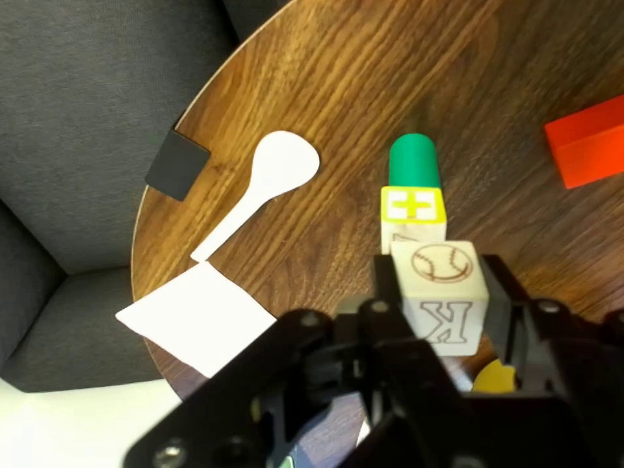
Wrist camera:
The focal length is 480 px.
The estimated depth of the point at (125, 141) from the camera is 1065 millimetres.
Looking through the camera, the point at (51, 125) is about 1062 millimetres away.
Measured from the camera, the point at (172, 248) sits behind the point at (548, 76) by 125 millimetres.
Between the point at (358, 218) and the point at (564, 313), the nearer to the camera turns out to be the point at (564, 313).
The estimated distance from the point at (358, 218) to the point at (548, 76) is 144 millimetres.
Measured from the camera, the point at (142, 54) is 951 millimetres away.
